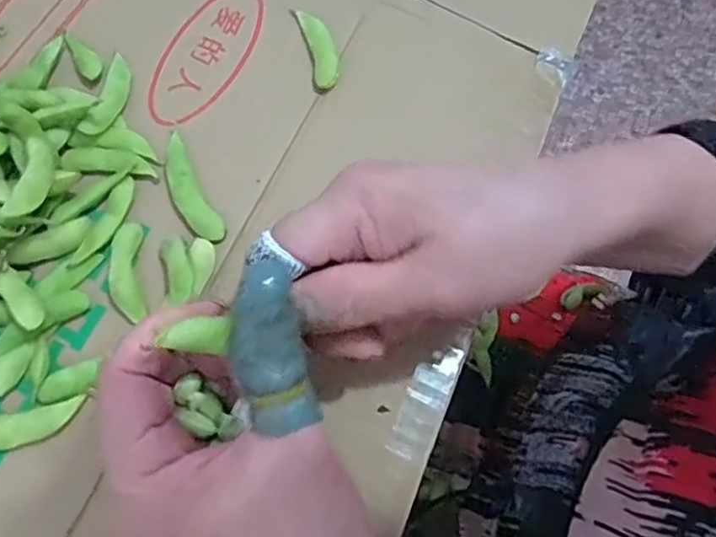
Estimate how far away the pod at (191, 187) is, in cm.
30.3
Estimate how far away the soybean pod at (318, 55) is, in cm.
33.9
